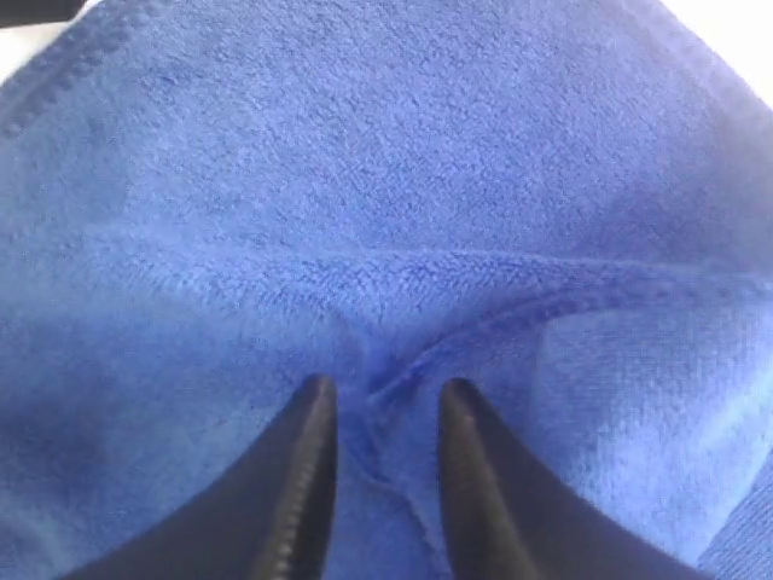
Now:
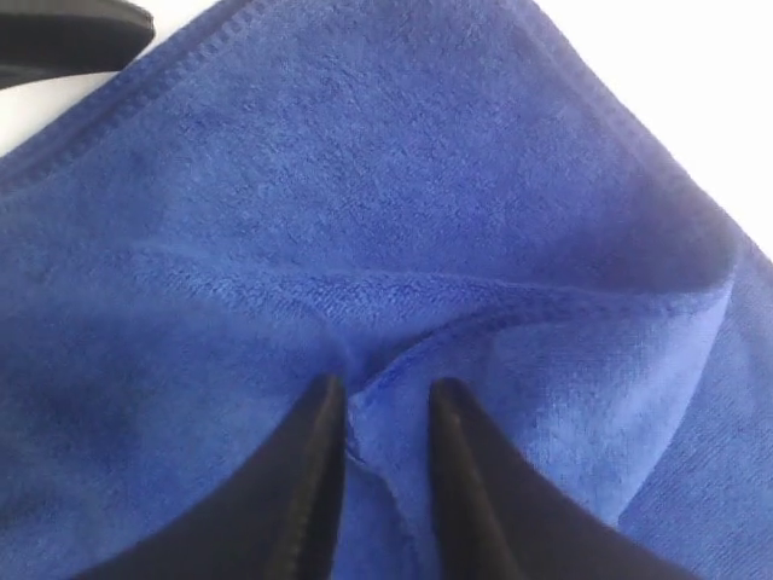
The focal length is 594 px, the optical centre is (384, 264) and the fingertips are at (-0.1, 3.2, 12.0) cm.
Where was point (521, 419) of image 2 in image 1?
[576, 440]
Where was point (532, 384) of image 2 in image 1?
[592, 395]
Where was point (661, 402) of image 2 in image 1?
[760, 412]
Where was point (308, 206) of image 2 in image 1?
[299, 173]
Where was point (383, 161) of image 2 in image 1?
[389, 114]
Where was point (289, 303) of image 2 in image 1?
[276, 295]
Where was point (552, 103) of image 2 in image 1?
[599, 29]
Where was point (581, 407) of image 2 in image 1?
[659, 425]
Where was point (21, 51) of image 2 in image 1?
out of view
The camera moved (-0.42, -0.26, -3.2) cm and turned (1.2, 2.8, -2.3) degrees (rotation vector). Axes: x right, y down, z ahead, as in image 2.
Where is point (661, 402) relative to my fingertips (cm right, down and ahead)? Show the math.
In image 1: (760, 412)
Lens distortion: small
With the camera's turn undone = (760, 412) rotated by (-1.2, -2.8, 2.3) degrees = (716, 435)
Disparity in x = 716 − 661 = 55 px
Pixels from centre = 716 − 384 = 332 px
Depth = (focal length × move right − pixels from centre × move ahead) / disparity = (594 × (-0.42) − 332 × (-3.2)) / 55 = (-249.48 − (-1062.4)) / 55 = 812.92 / 55 = 14.8 cm
Right of the camera = (x − centre x) × depth / focal length = (661 − 384) × 14.8 / 594 = 6.9 cm
Down from the camera = (y − centre y) × depth / focal length = (402 − 264) × 14.8 / 594 = 3.4 cm
Offset = (right, down, depth) − fingertips = (6.9, 3.4, 14.8) − (-0.1, 3.2, 12.0) = (7.0, 0.2, 2.8) cm
Between the fingers? no
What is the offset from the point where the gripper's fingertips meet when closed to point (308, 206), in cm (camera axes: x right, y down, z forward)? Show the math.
In image 1: (299, 173)
Lens distortion: small
With the camera's turn undone = (299, 173) rotated by (-1.2, -2.8, 2.3) degrees = (273, 181)
Disparity in x = 273 − 308 = -35 px
Pixels from centre = 273 − 384 = -111 px
Depth = (focal length × move right − pixels from centre × move ahead) / disparity = (594 × (-0.42) − (-111) × (-3.2)) / (-35) = (-249.48 − 355.2) / (-35) = -604.68 / (-35) = 17.3 cm
Right of the camera = (x − centre x) × depth / focal length = (308 − 384) × 17.3 / 594 = -2.2 cm
Down from the camera = (y − centre y) × depth / focal length = (206 − 264) × 17.3 / 594 = -1.7 cm
Offset = (right, down, depth) − fingertips = (-2.2, -1.7, 17.3) − (-0.1, 3.2, 12.0) = (-2.1, -4.9, 5.3) cm
Between the fingers? no
